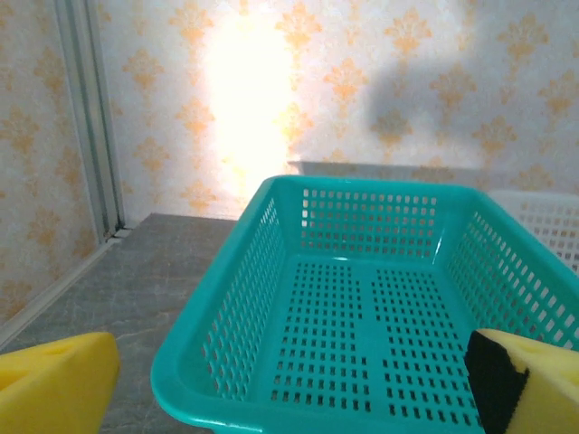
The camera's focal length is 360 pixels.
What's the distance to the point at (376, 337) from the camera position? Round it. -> approximately 34 cm
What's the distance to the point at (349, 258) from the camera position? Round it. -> approximately 46 cm
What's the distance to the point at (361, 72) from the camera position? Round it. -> approximately 48 cm
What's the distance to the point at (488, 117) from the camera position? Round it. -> approximately 49 cm
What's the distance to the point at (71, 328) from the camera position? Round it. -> approximately 34 cm
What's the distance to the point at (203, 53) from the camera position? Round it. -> approximately 49 cm
